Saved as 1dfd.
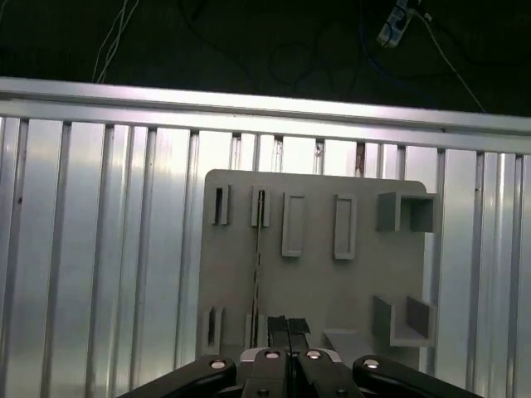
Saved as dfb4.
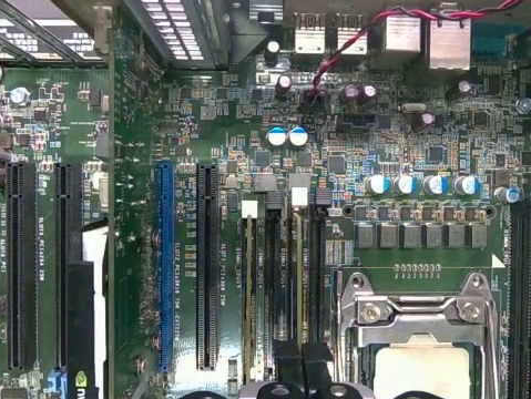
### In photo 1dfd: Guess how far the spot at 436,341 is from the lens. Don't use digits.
Thirty-one centimetres.

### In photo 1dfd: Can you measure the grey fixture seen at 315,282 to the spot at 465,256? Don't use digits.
Fifteen centimetres.

